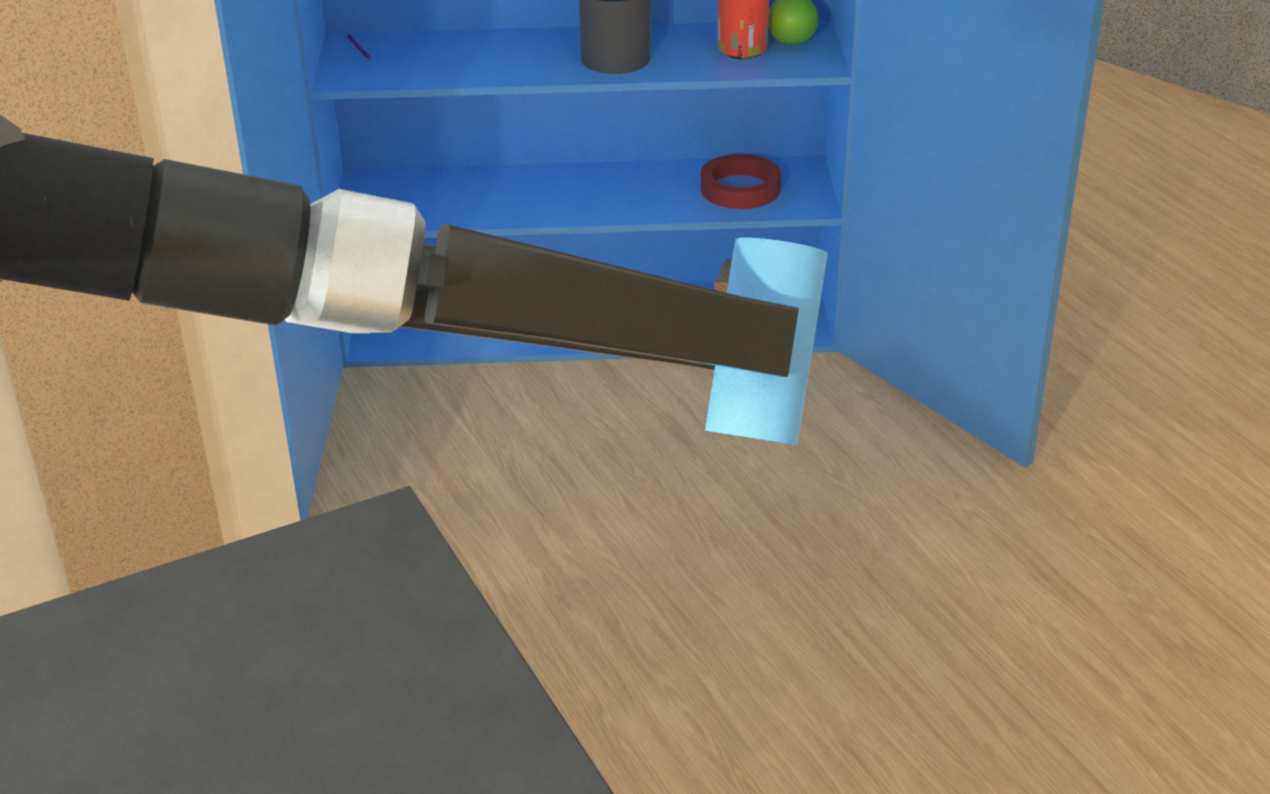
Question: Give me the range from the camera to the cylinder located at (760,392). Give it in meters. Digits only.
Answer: 0.553

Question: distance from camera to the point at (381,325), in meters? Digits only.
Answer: 0.488

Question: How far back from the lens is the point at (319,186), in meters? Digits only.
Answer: 2.100

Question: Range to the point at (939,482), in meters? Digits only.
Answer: 2.046

